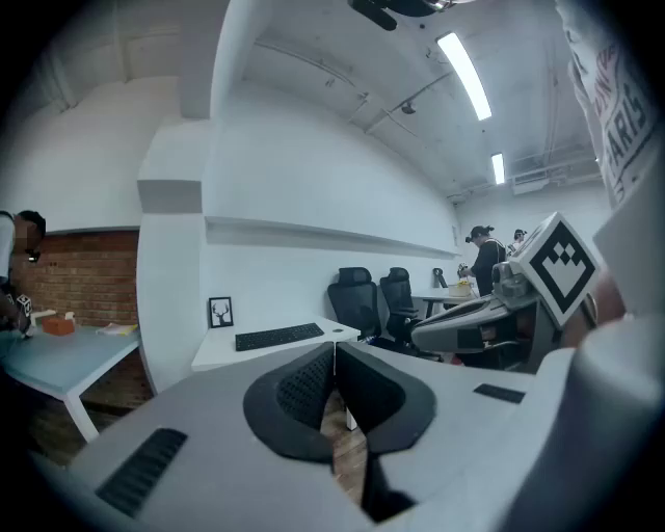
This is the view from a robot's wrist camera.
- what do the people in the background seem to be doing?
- working at tables
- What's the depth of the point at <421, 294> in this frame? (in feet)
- 6.7 ft
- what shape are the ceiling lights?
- long, thin rectangles
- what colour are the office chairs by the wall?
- black
